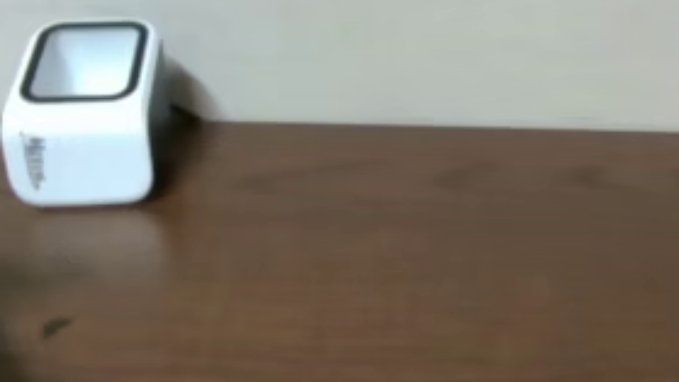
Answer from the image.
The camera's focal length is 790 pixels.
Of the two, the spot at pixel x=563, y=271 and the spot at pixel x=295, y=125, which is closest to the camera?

The spot at pixel x=563, y=271.

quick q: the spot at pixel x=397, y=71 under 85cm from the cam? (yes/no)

Yes

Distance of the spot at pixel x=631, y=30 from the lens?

Roughly 56.3cm.

